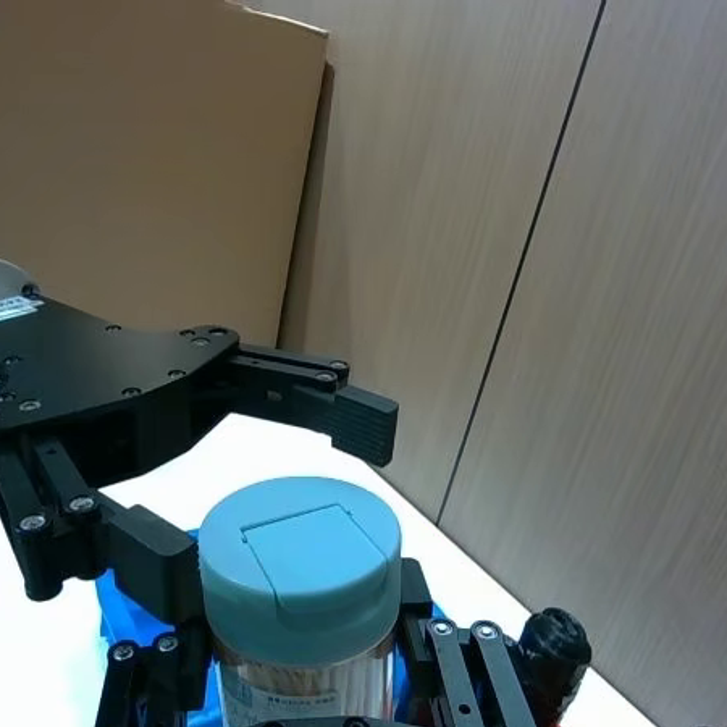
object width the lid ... 0.042 meters
